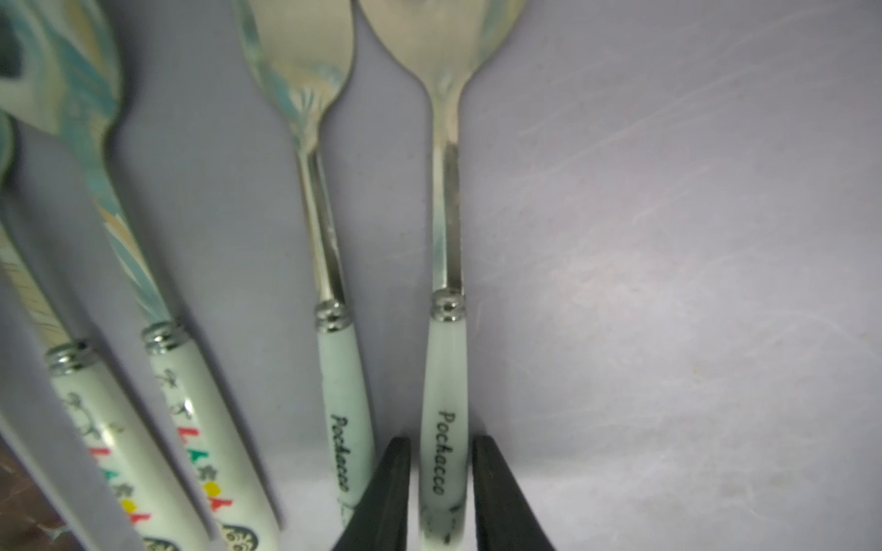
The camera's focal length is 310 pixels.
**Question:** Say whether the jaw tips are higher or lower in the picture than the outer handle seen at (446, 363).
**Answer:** In the picture, the jaw tips appear lower than the outer handle seen at (446, 363).

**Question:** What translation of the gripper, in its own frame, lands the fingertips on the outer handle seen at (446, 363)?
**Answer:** Right by 1 millimetre / up by 33 millimetres / back by 2 millimetres.

